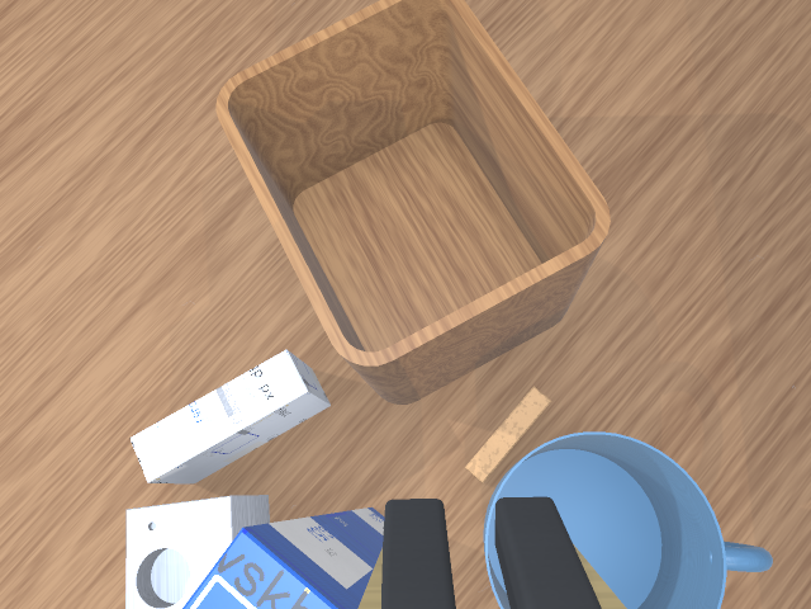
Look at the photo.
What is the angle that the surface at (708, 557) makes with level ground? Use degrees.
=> 90 deg
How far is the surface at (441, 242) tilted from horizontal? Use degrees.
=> 0 deg
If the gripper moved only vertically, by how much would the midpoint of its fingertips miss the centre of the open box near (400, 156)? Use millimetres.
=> 155 mm
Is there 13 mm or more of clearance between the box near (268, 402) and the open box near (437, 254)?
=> yep
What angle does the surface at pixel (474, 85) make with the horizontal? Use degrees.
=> 90 deg
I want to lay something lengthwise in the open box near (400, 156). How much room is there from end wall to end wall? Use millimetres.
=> 153 mm
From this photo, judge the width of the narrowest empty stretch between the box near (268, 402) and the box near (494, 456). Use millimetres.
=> 89 mm
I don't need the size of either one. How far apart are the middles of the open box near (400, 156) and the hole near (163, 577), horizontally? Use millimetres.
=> 225 mm
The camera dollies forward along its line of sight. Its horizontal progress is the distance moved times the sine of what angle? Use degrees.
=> 17 deg
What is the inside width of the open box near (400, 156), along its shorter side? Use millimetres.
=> 122 mm
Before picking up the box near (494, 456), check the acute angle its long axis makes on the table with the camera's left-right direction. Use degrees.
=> 48 deg
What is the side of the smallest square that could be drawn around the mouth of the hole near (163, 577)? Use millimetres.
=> 27 mm
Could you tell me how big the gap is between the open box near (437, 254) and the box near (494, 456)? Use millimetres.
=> 27 mm
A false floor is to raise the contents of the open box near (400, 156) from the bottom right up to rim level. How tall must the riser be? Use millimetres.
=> 119 mm
